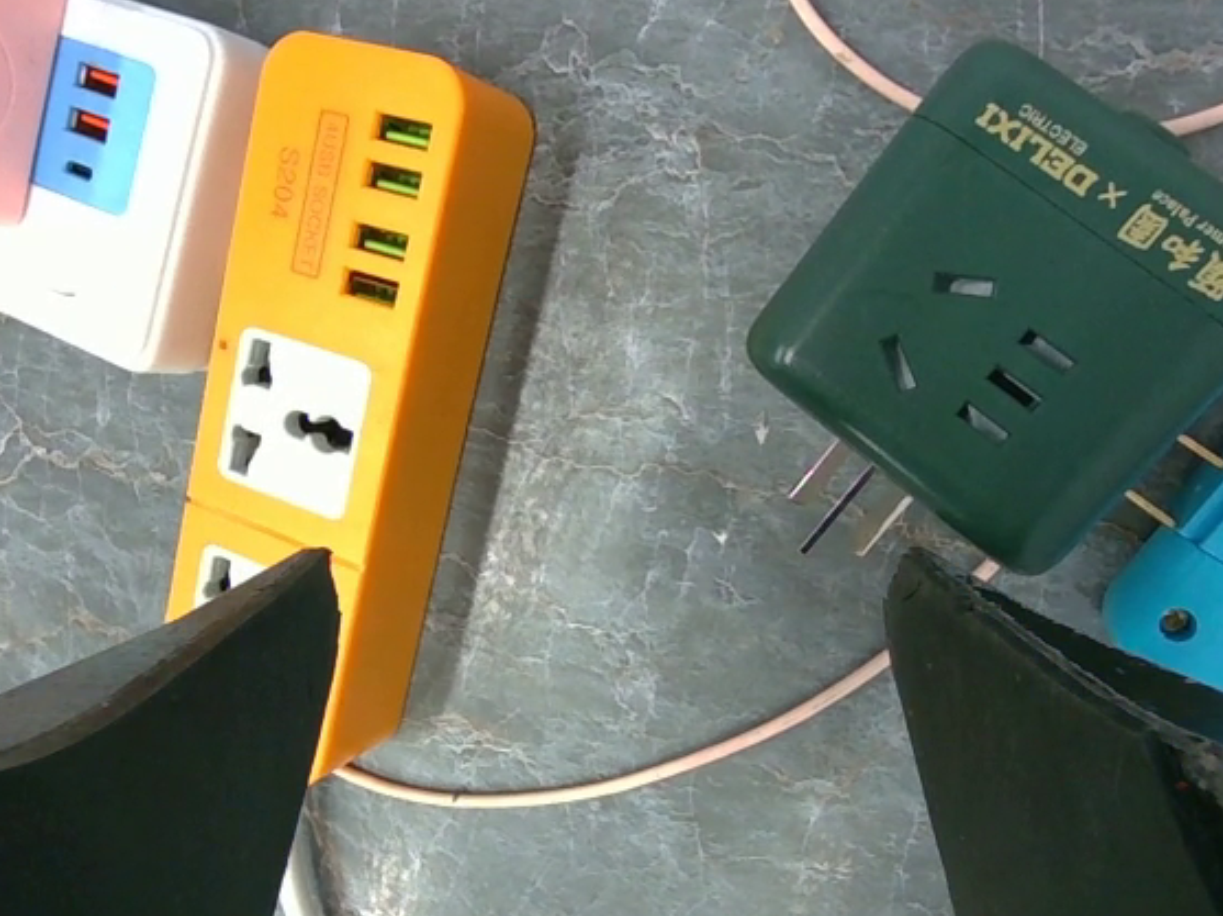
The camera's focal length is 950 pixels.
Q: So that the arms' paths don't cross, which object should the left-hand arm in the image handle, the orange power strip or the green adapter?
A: The orange power strip
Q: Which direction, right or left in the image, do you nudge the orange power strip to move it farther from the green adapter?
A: Left
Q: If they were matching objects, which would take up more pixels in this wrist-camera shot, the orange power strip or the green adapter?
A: The green adapter
